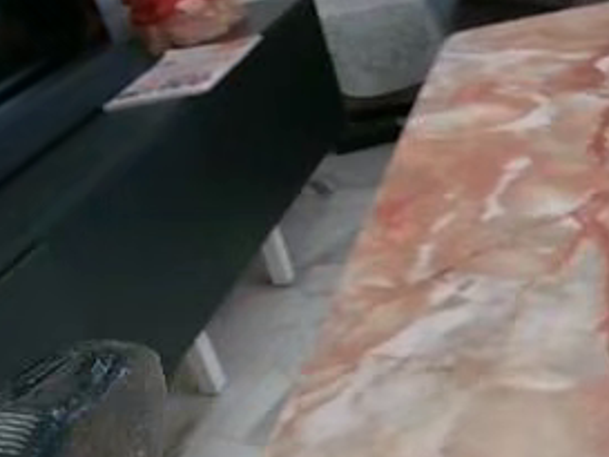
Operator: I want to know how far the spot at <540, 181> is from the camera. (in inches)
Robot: 20.2 in.
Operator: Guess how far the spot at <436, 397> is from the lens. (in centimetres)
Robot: 36.7 cm.
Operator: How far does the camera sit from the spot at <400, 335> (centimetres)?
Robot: 41.6 cm.
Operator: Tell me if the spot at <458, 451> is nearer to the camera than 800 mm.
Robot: Yep.
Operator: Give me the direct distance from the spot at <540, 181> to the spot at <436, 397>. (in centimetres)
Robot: 19.4 cm.
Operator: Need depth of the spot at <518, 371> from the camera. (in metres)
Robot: 0.365 m.
